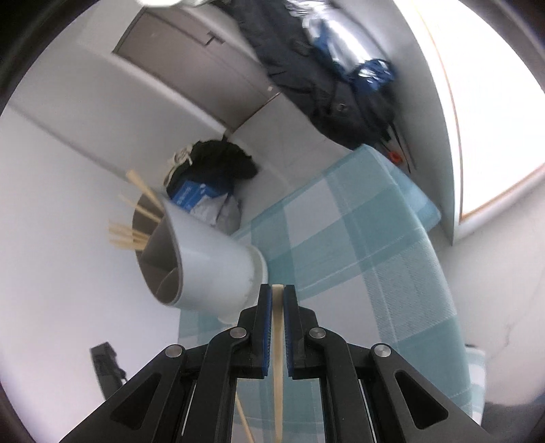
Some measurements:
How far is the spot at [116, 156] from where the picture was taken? Looks like 106.6 centimeters.
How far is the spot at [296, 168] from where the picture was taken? Looks like 108.5 centimeters.
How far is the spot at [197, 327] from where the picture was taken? Looks like 32.9 centimeters.
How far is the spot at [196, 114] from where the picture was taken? Looks like 200.7 centimeters.
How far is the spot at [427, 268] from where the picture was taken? Looks like 13.9 centimeters.
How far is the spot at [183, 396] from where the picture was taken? Looks like 5.3 centimeters.
